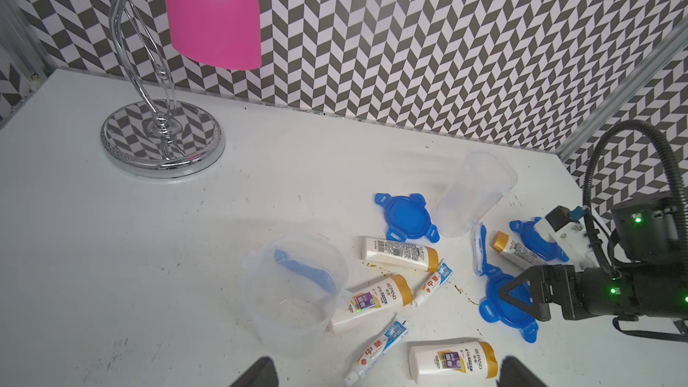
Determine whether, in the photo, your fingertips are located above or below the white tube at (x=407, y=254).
Below

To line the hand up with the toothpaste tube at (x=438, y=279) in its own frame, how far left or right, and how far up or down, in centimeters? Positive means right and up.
[9.9, -17.5]

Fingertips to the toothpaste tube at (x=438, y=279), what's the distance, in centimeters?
32.8

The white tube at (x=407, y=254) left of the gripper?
No

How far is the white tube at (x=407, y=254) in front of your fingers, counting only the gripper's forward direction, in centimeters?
26.8

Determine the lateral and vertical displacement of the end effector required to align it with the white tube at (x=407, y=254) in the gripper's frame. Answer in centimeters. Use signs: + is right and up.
[5.0, -13.9]

